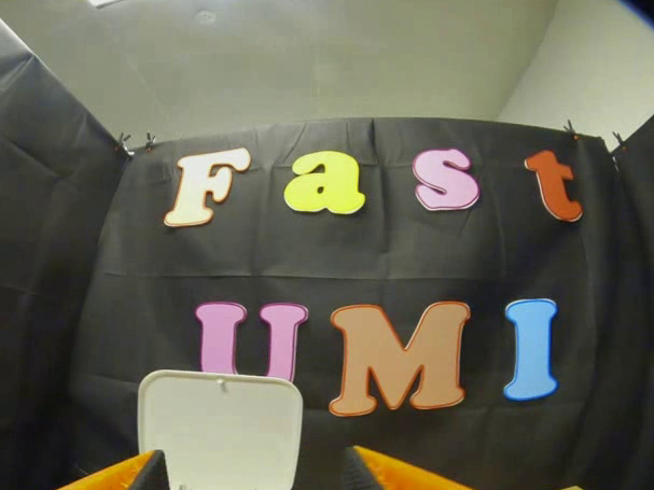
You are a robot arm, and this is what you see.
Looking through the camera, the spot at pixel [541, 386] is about 0.68 m away.
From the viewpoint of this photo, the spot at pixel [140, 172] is 1.10 m away.
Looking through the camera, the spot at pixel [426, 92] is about 2.30 m away.
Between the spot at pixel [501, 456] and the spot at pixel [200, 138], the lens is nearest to the spot at pixel [501, 456].
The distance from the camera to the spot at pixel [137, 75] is 1.99 m.
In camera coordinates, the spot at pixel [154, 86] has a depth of 2.12 m.
